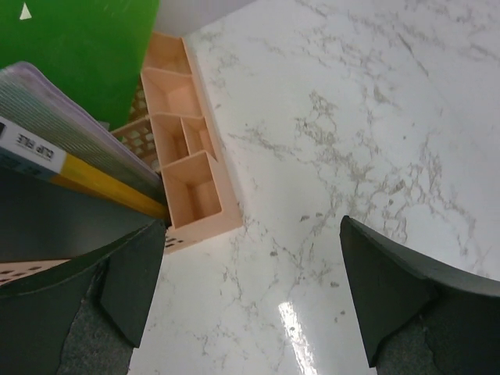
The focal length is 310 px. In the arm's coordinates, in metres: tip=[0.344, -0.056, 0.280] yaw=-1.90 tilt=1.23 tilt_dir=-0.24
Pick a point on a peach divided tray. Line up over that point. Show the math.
Peach divided tray: at (173, 136)
Spot straight below the gripper: (304, 271)
Offset right in the image: about -0.173 m
Offset up in the image: about 0.189 m
Image right, in the arm's axes = (cos(yaw), sin(yaw)) = (cos(-1.90), sin(-1.90)) = (-0.323, -0.946)
Image up, in the arm's axes = (-sin(yaw), cos(yaw)) = (0.946, -0.323)
Move = offset right * image right + offset up * image up = -0.173 * (-0.323, -0.946) + 0.189 * (0.946, -0.323) = (0.235, 0.103) m
New position = tip + move = (0.344, -0.056) + (0.235, 0.103) = (0.579, 0.047) m
Length of the move = sqrt(0.235^2 + 0.103^2) = 0.257 m
Already lined up (within 0.02 m)? 0.257 >= 0.02, so no
